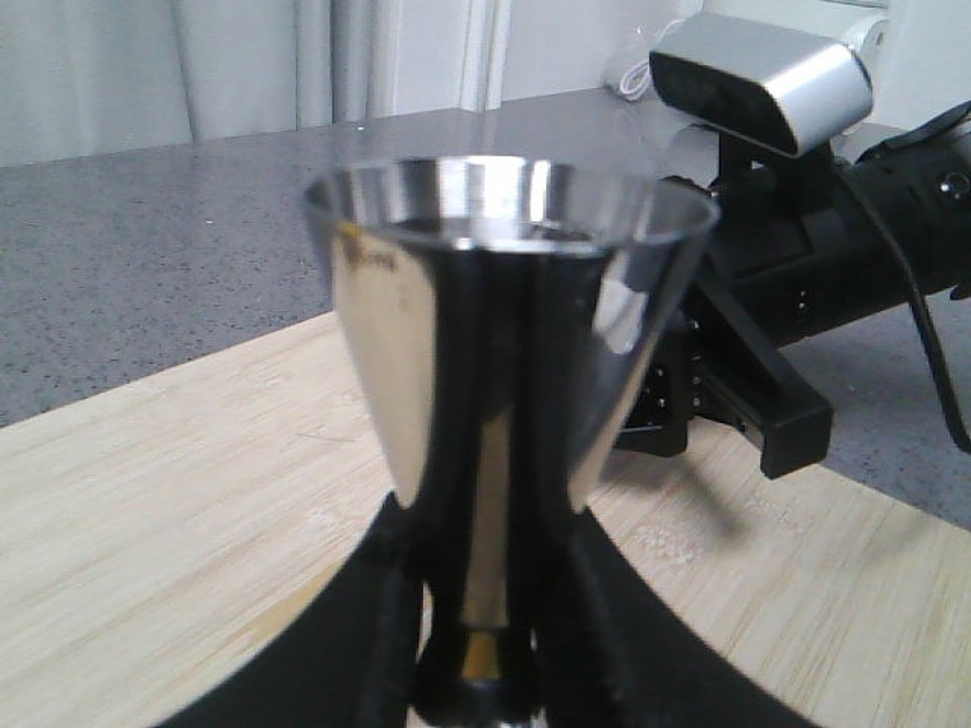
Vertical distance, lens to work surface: 16.0 centimetres
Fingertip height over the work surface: 7.9 centimetres
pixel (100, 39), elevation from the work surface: 7.5 centimetres
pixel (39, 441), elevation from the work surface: 0.0 centimetres
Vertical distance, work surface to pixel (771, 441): 5.2 centimetres
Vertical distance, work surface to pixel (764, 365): 6.6 centimetres
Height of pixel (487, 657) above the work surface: 8.0 centimetres
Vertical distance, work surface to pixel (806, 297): 6.8 centimetres
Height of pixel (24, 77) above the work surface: 4.8 centimetres
